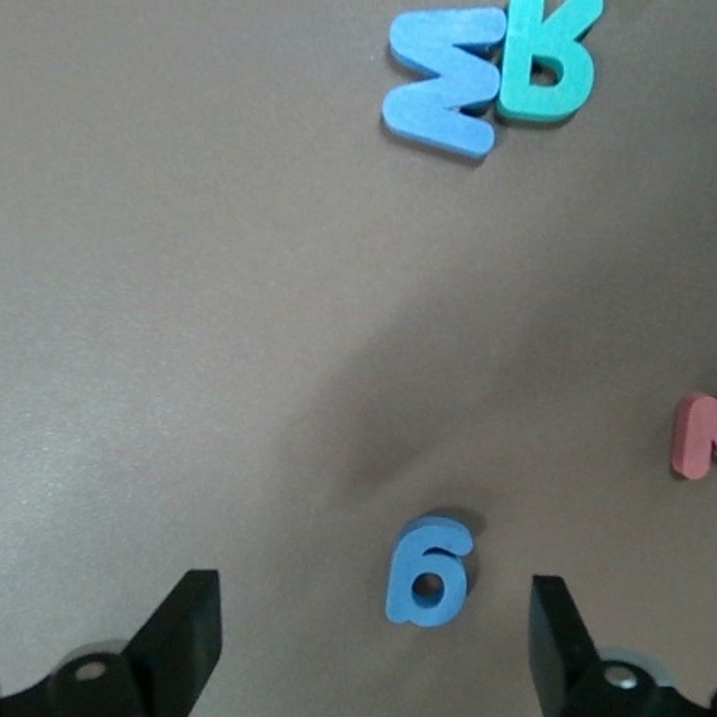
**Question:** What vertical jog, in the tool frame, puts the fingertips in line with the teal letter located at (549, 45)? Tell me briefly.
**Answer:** Move the gripper 14.9 cm up.

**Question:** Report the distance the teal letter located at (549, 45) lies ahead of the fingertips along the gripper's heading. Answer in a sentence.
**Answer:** Counting only the direction the gripper points, the teal letter located at (549, 45) is ahead of the jaw tips by 2.8 cm.

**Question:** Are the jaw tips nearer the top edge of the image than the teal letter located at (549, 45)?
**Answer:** No.

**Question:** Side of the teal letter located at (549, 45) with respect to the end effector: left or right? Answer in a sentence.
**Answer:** The lateral correction needed for the teal letter located at (549, 45) is to the right.

